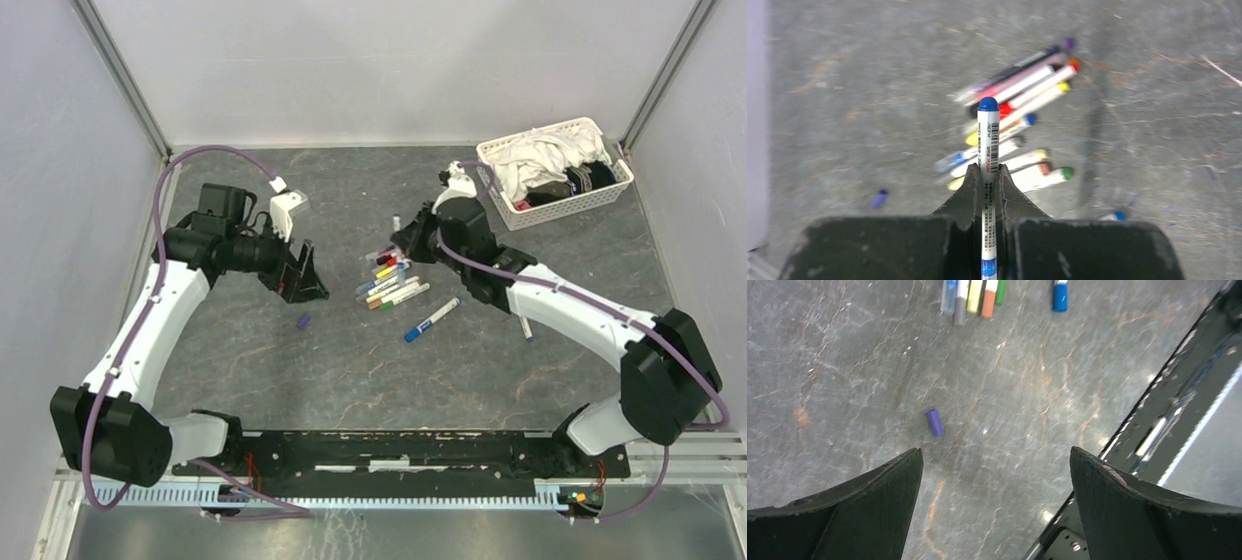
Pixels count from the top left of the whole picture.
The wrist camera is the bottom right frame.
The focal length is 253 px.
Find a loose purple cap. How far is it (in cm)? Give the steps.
Position in the image: (935, 423)
Endpoints: (931, 409), (938, 435)
Span in the image = sqrt((938 - 931)**2 + (435 - 409)**2) = 27 px
Real span ~ 3.3 cm
Distance from the camera = focal length * real span / span in the image = 253 * 3.3 / 27 = 30.9 cm
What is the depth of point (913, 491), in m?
0.133
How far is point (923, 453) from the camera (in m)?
0.304
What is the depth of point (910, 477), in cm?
12.7
